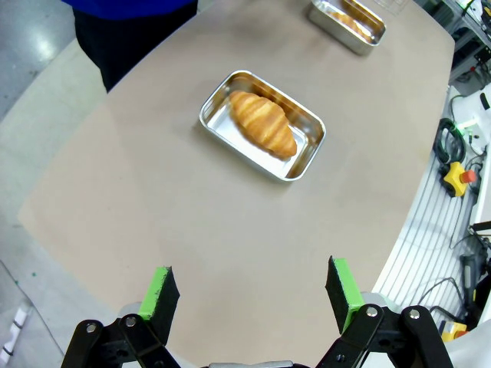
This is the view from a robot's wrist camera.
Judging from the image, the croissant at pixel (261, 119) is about 14.8cm long.
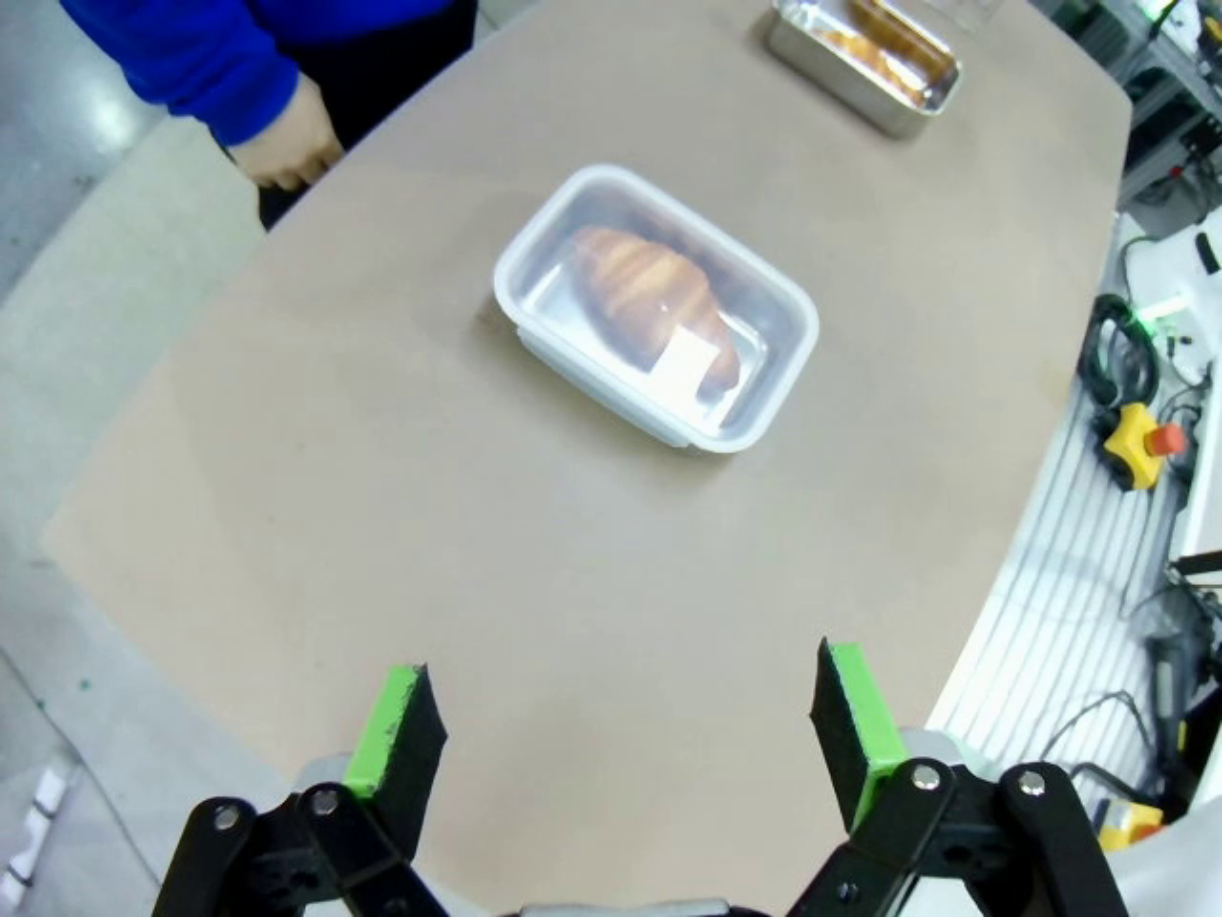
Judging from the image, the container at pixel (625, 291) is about 19.5cm long.
